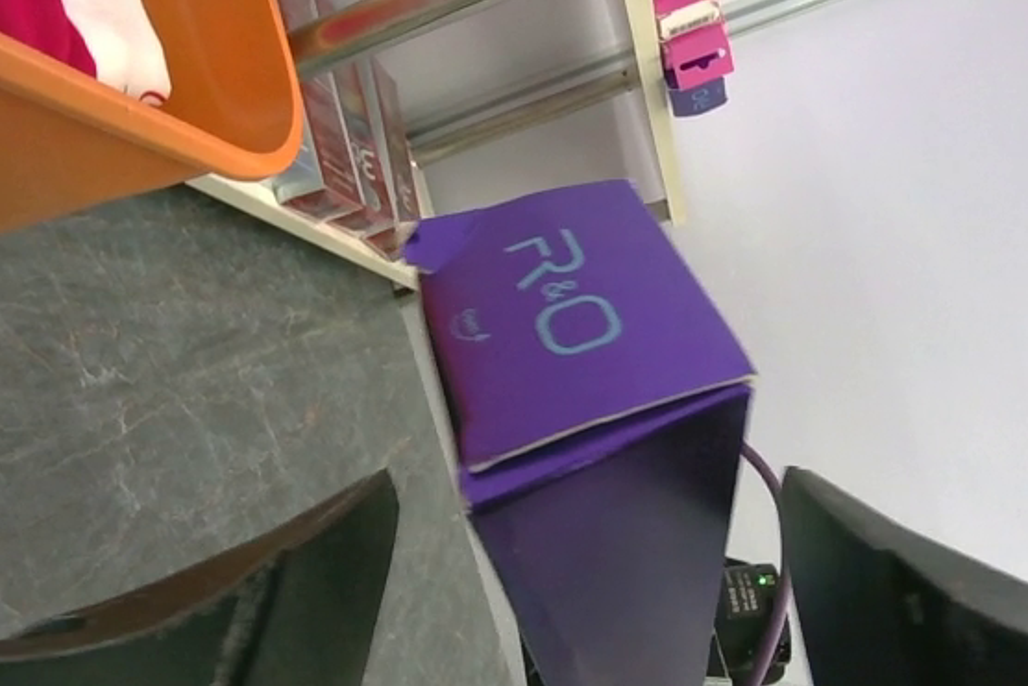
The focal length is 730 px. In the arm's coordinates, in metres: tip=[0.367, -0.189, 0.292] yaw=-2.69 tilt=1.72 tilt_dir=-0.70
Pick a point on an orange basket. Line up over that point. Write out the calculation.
Orange basket: at (76, 145)
Where the gripper would land: left of the image
Gap right in the image ≈ -0.113 m (measured in the arm's xy plane; from this camera angle, the point appears right of the landing spot)
Gap up in the image ≈ 0.125 m
Image right, in the arm's axes = (cos(yaw), sin(yaw)) = (cos(-2.69), sin(-2.69)) = (-0.900, -0.436)
Image up, in the arm's axes = (-sin(yaw), cos(yaw)) = (0.436, -0.900)
Move = gap right · image right + gap up · image up = -0.113 · (-0.900, -0.436) + 0.125 · (0.436, -0.900) = (0.156, -0.063) m
New position = tip + move = (0.367, -0.189) + (0.156, -0.063) = (0.523, -0.252) m
Length of the move = √(0.156² + (-0.063)²) = 0.168 m
Lined up already (within 0.02 m)? 0.168 ≥ 0.02, so no
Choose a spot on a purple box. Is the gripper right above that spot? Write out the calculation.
Purple box: at (594, 372)
Where the gripper would land: left of the image
Gap right in the image ≈ -0.042 m (measured in the arm's xy plane; from this camera angle, the point appears right of the landing spot)
Gap up in the image ≈ -0.048 m
Image right, in the arm's axes = (cos(yaw), sin(yaw)) = (cos(-2.69), sin(-2.69)) = (-0.900, -0.436)
Image up, in the arm's axes = (-sin(yaw), cos(yaw)) = (0.436, -0.900)
Move = gap right · image right + gap up · image up = -0.042 · (-0.900, -0.436) + (-0.048) · (0.436, -0.900) = (0.017, 0.062) m
New position = tip + move = (0.367, -0.189) + (0.017, 0.062) = (0.384, -0.127) m
Length of the move = √(0.017² + 0.062²) = 0.064 m
Lined up (within 0.02 m)? 0.064 ≥ 0.02, so no
